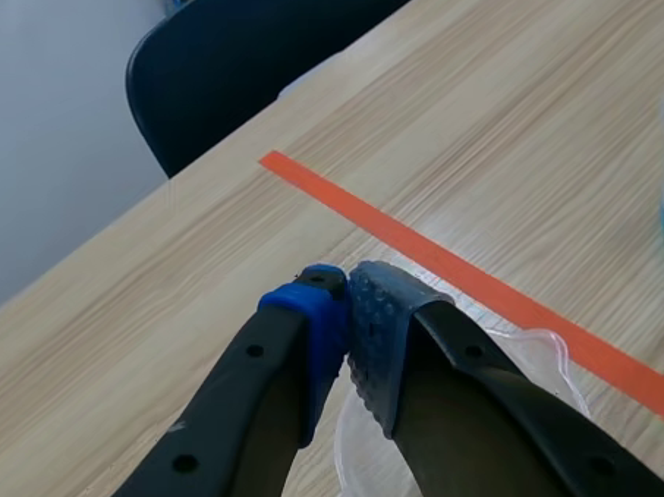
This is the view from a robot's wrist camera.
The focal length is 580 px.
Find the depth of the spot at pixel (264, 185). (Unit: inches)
Approx. 19.1 inches.
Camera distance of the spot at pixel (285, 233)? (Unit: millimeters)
Approx. 440 millimeters.
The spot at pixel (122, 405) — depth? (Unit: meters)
Approx. 0.373 meters.
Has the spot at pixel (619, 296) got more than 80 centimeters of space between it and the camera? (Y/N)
N.
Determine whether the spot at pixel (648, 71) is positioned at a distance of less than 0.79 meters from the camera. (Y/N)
Y.
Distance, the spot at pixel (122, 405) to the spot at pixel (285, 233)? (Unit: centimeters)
Approx. 16.9 centimeters.
